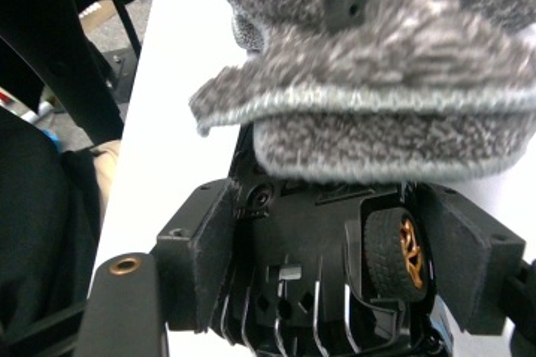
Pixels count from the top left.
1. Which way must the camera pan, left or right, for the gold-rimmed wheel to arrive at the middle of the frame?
right
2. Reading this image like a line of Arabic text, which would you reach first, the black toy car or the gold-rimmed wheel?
the gold-rimmed wheel
